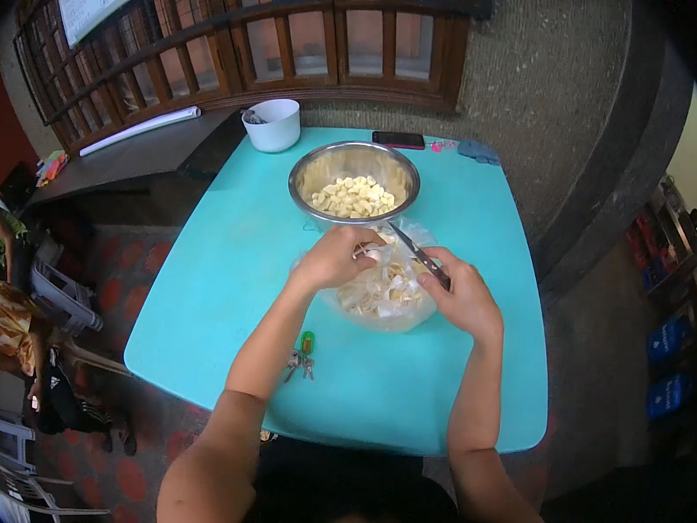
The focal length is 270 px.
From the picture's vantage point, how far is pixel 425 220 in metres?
0.62

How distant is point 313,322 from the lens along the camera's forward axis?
0.47 m

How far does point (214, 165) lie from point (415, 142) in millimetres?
631

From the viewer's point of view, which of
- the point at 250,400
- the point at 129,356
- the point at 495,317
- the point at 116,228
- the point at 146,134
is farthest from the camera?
the point at 116,228

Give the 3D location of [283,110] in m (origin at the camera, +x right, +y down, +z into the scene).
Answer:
(-0.190, -0.464, 0.709)

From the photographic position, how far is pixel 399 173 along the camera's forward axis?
55.0cm

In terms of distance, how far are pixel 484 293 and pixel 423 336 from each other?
18.9 cm

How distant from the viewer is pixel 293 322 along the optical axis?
30.8cm

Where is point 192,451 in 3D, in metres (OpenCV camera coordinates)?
(-0.144, 0.179, 0.171)

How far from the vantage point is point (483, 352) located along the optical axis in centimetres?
26.1

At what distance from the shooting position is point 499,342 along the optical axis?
0.26 m

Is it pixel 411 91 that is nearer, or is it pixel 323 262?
pixel 323 262

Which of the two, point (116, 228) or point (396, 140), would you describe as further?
point (116, 228)

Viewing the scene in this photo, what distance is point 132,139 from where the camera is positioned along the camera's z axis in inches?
30.05

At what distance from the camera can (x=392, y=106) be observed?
2.509ft

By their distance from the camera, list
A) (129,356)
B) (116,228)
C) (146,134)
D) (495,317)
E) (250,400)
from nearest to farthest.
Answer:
(495,317) < (250,400) < (129,356) < (146,134) < (116,228)

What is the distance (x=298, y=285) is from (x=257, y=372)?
4.92 inches

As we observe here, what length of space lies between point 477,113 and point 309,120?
1.913ft

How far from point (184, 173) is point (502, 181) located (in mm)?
904

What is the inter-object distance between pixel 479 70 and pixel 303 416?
984 mm

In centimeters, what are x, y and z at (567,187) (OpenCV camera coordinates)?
(92.6, -31.7, 81.1)

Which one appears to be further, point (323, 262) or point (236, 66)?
point (236, 66)

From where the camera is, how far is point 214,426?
0.21 meters
